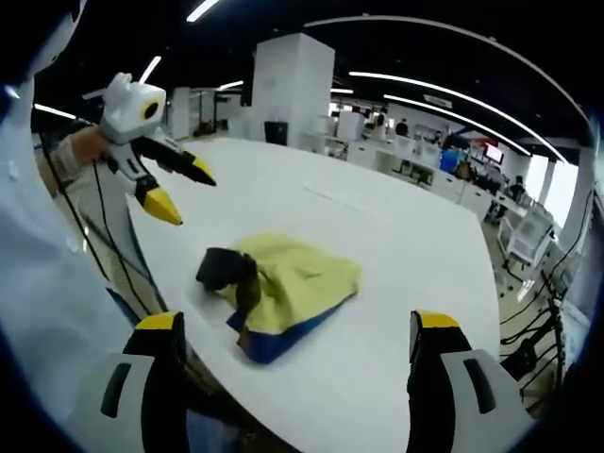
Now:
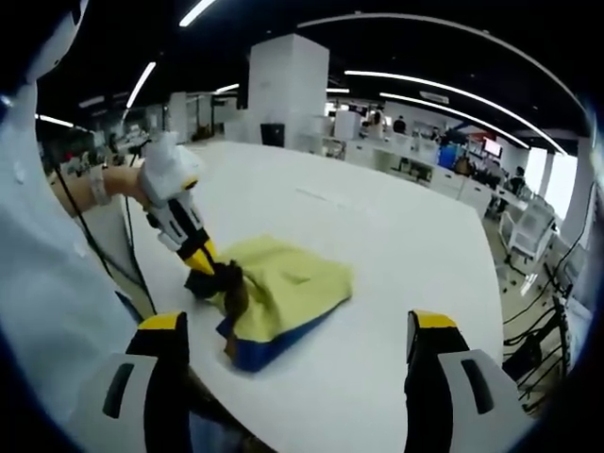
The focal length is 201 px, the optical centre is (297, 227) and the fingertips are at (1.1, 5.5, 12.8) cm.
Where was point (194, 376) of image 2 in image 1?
[201, 370]
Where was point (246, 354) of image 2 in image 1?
[258, 346]
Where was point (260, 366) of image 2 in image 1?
[272, 358]
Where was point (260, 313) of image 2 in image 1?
[271, 307]
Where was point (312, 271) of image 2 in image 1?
[322, 267]
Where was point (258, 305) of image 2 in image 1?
[268, 298]
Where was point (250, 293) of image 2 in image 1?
[262, 286]
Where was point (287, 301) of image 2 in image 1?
[298, 295]
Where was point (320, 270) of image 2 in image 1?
[329, 266]
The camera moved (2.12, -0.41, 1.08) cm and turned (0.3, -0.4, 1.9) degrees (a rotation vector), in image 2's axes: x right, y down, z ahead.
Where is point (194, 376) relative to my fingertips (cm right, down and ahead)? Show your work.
Match in image 1: (201, 370)
Lens distortion: too large to triangulate
Estimated depth ≈ 18.1 cm
Right of the camera ≈ -13.4 cm
Down from the camera ≈ 19.4 cm
From the fingertips = (right, down, depth) - fingertips = (-13.4, 19.4, 18.1) - (1.1, 5.5, 12.8) = (-14.5, 13.9, 5.3) cm
Between the fingers? no
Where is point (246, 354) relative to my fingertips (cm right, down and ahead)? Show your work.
Match in image 1: (258, 346)
Lens distortion: too large to triangulate
Estimated depth ≈ 21.1 cm
Right of the camera ≈ -6.5 cm
Down from the camera ≈ 16.2 cm
From the fingertips = (right, down, depth) - fingertips = (-6.5, 16.2, 21.1) - (1.1, 5.5, 12.8) = (-7.6, 10.7, 8.3) cm
Between the fingers? no
